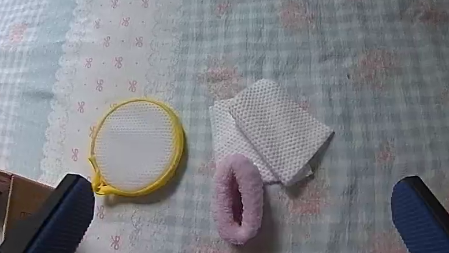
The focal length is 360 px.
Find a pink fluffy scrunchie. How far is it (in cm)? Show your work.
Pixel: (237, 180)
Endpoints: (214, 198), (263, 200)
Apparent size = sqrt((263 - 214)^2 + (200 - 198)^2) = 49 px
Real size ≈ 4.1 cm
Depth = focal length * real size / apparent size = 360 * 4.1 / 49 = 30.1 cm
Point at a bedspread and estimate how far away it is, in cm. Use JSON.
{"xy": [182, 0], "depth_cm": 45.4}
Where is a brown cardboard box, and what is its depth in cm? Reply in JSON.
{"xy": [25, 193], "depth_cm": 29.3}
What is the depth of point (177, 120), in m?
0.376
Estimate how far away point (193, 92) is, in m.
0.396
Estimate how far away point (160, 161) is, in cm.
36.0
